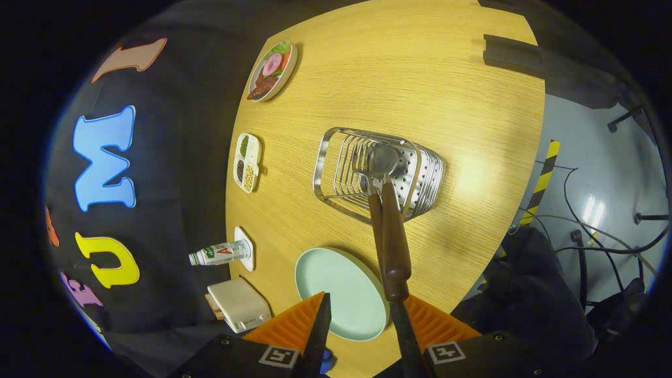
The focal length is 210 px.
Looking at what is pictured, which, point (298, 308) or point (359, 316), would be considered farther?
point (359, 316)

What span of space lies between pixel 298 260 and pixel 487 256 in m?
0.299

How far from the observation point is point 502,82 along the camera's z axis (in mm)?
163

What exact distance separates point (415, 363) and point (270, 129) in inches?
22.91

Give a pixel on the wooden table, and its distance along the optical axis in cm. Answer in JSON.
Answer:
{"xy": [407, 65], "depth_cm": 25.6}

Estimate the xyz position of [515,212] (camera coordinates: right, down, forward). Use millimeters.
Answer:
(179, 22, 160)

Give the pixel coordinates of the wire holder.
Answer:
[330,163]

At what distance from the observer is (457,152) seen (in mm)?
210

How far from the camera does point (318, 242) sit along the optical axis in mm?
371

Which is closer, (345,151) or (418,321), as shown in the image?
(418,321)

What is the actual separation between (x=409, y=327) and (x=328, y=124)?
360 millimetres

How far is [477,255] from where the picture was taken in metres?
0.185

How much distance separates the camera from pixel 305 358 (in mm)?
62

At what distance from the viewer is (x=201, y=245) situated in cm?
71.9

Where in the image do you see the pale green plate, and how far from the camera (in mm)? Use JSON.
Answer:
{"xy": [335, 281], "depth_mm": 331}

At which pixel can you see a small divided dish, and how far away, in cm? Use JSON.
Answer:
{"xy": [247, 162], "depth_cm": 59.2}

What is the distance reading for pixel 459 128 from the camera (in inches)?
8.17

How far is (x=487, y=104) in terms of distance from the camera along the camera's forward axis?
181 millimetres

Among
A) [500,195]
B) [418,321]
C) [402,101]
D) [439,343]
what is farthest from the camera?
[402,101]

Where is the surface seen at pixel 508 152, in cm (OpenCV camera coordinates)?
(17.5, -5.1, 16.8)

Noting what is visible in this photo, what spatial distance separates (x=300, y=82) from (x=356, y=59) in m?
0.177

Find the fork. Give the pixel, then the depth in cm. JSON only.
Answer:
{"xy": [362, 166], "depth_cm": 27.7}
